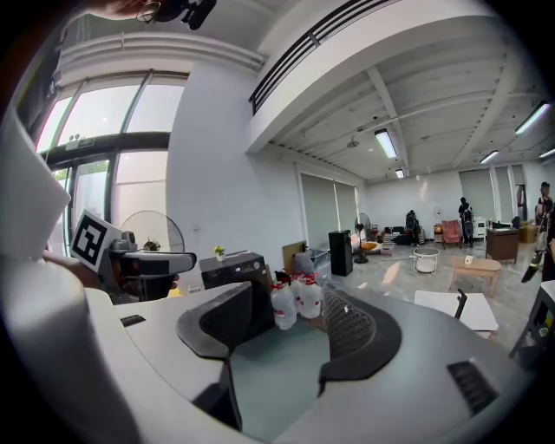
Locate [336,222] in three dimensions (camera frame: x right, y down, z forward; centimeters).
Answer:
(176.9, 7.1, 410.9)

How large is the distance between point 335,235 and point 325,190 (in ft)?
4.92

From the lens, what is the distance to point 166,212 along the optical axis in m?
1.31

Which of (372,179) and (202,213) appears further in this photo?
(372,179)

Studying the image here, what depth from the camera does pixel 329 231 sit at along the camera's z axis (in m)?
3.79

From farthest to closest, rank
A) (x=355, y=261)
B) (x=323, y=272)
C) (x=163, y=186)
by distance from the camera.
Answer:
(x=355, y=261)
(x=323, y=272)
(x=163, y=186)

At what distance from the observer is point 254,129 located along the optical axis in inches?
68.34

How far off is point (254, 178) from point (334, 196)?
2.95 metres

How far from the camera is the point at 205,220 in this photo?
1627 mm

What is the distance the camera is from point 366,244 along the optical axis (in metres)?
4.17

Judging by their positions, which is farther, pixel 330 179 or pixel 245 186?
pixel 330 179

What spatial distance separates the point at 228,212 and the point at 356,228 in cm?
356.5

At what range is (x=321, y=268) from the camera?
7.261ft

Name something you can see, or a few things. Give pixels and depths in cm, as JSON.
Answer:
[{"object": "washing machine", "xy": [232, 268], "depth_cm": 107.2}]

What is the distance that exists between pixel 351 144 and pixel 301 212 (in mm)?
1632

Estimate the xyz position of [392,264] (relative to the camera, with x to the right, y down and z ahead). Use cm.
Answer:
(299.5, 120.1, 286.4)

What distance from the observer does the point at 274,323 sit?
4.132ft

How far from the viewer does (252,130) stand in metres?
1.78
